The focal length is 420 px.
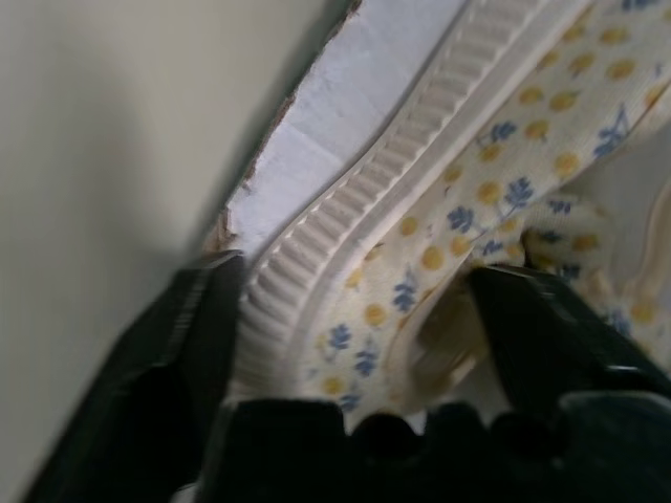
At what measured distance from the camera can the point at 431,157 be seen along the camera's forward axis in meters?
0.095

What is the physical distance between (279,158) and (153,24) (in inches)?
1.56

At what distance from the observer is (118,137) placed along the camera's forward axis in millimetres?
94

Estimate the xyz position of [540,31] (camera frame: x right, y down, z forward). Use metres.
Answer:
(0.047, -0.050, 0.092)

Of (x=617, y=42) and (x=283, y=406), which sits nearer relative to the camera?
(x=283, y=406)

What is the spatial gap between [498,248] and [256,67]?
7.4cm

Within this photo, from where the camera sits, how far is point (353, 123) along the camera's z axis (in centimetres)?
10.0

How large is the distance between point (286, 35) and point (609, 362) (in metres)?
0.097

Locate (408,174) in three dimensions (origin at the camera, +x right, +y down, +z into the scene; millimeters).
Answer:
(18, -18, 96)

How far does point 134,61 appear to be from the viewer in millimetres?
91

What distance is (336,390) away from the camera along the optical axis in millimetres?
97

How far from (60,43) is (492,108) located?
0.306 feet

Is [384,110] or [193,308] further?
[384,110]

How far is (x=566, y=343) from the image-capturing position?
6.7 cm

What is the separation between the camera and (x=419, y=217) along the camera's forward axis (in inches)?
3.72

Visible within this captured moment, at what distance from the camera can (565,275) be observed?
0.103 metres

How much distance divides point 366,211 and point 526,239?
4.6 cm

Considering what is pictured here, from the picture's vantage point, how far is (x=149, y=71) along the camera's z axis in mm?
93

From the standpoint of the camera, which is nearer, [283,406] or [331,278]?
[283,406]

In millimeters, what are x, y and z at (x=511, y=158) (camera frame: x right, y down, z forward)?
(40, -20, 90)

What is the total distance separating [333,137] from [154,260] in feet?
0.182
